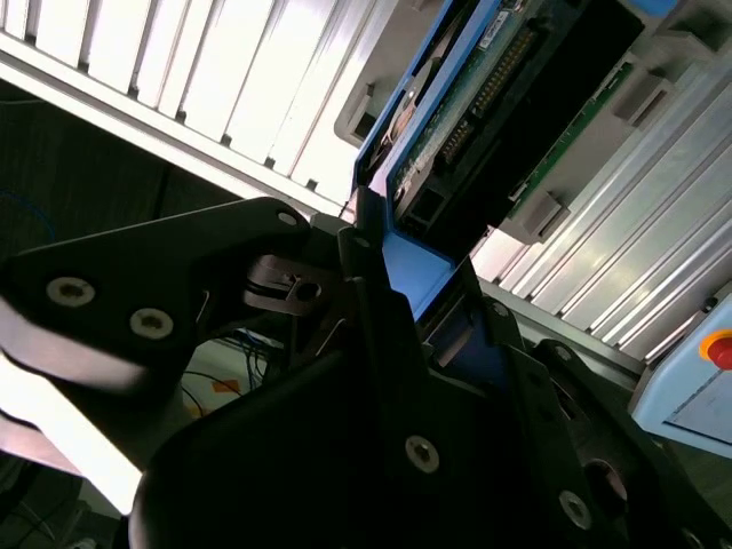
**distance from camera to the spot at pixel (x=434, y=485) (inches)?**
2.5 in

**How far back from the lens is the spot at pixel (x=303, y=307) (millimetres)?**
114 mm

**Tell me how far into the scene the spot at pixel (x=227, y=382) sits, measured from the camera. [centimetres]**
145.9 cm

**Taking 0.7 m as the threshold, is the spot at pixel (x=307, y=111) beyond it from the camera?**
No

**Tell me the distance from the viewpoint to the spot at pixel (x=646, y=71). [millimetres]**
327 mm

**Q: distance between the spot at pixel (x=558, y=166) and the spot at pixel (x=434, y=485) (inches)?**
14.1 in

